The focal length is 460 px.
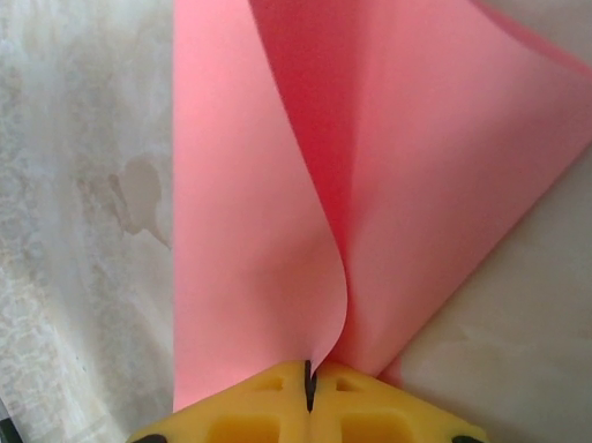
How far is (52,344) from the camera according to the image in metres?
0.28

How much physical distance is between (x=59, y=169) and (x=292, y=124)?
0.539 ft

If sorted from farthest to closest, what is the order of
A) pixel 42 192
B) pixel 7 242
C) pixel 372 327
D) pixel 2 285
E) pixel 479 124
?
pixel 2 285 > pixel 7 242 > pixel 42 192 > pixel 372 327 > pixel 479 124

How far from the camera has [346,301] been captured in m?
0.08

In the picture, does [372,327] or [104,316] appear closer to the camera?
[372,327]

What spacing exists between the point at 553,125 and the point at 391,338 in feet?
0.15

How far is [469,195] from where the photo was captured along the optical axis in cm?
6.4

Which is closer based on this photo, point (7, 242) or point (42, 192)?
point (42, 192)

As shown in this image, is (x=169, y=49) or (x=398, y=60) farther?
(x=169, y=49)

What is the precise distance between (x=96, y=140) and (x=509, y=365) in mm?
156

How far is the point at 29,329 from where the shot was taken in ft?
1.05

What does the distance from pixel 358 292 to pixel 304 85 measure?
1.49 inches

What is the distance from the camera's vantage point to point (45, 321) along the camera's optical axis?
28.0cm

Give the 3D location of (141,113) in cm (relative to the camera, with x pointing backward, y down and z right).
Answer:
(-13.9, -3.3, -4.7)

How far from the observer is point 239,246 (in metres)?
0.10

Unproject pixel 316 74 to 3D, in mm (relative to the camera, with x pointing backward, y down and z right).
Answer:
(-77, -25, 4)

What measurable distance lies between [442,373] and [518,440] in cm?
1.4

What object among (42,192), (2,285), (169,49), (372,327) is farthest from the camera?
(2,285)

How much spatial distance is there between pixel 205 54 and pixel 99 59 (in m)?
0.08

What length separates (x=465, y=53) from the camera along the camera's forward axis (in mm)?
60

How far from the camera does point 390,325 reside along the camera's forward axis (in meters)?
0.08

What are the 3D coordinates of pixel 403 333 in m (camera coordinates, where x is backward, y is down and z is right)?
(-0.079, 0.020, 0.019)

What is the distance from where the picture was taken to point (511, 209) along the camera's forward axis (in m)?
0.06
